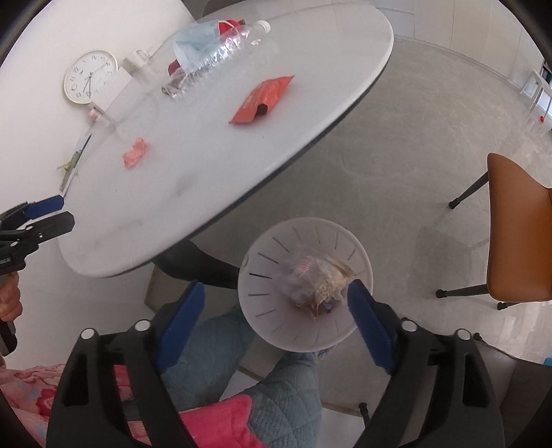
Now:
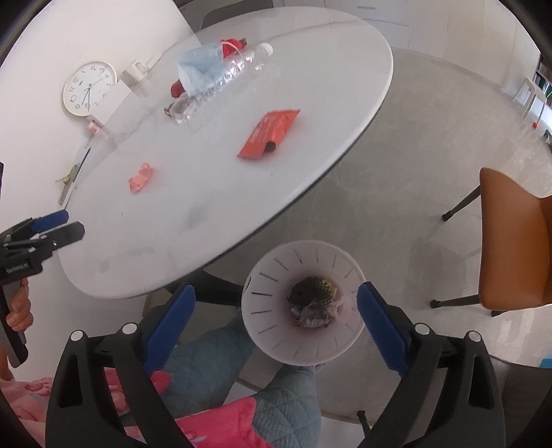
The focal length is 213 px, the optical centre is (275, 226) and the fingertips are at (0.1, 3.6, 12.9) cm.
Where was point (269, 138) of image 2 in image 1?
[261, 101]
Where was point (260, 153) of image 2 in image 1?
[252, 116]
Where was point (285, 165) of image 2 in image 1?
[278, 128]
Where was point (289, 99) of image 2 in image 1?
[286, 70]
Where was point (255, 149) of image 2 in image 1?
[247, 113]
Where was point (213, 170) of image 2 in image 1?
[204, 139]
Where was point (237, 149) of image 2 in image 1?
[229, 116]
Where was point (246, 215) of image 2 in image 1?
[235, 179]
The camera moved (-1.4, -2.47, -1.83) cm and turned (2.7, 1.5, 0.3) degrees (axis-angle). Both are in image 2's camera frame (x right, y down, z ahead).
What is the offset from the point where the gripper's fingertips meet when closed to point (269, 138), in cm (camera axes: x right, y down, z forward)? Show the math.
Match in image 1: (261, 101)
Lens distortion: too large to triangulate
Estimated depth ≈ 22.0 cm
Right of the camera ≈ -0.6 cm
Down from the camera ≈ -9.8 cm
Offset = (right, down, depth) - fingertips = (-0.6, -9.8, 22.0) - (0.1, 3.6, 12.9) = (-0.7, -13.4, 9.1) cm
If I closed now, would that point be between the fingertips? no
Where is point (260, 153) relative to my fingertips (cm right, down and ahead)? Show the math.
Match in image 1: (252, 116)
Lens distortion: too large to triangulate
Estimated depth ≈ 22.5 cm
Right of the camera ≈ -1.6 cm
Down from the camera ≈ -8.1 cm
Offset = (right, down, depth) - fingertips = (-1.6, -8.1, 22.5) - (0.1, 3.6, 12.9) = (-1.7, -11.7, 9.6) cm
If I closed now, would that point be between the fingertips? no
